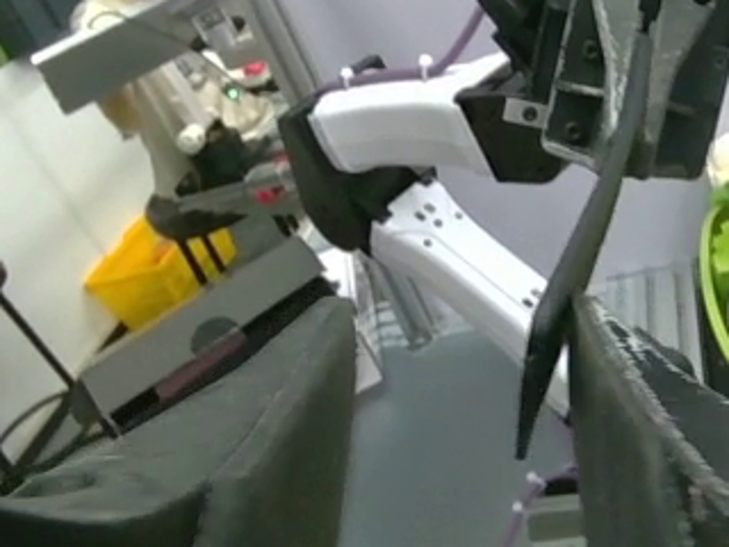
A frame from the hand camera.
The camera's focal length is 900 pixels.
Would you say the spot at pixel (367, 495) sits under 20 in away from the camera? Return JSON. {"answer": false}
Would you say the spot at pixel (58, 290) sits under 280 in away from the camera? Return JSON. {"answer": true}
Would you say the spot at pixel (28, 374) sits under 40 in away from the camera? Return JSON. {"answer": false}
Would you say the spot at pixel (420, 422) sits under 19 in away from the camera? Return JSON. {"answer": false}
